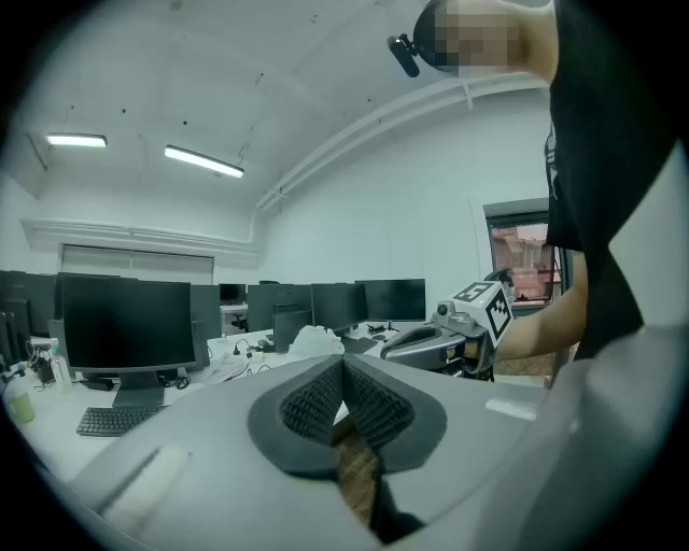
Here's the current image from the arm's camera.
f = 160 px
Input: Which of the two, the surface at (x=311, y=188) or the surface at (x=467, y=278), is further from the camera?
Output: The surface at (x=311, y=188)
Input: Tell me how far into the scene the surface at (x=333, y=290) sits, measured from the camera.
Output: Around 1.10 meters
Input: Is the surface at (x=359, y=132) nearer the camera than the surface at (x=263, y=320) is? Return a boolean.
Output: False
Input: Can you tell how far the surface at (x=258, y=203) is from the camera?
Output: Around 3.03 meters
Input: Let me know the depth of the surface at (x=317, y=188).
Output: Around 2.45 meters
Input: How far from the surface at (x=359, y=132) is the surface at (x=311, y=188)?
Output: Around 1.23 meters
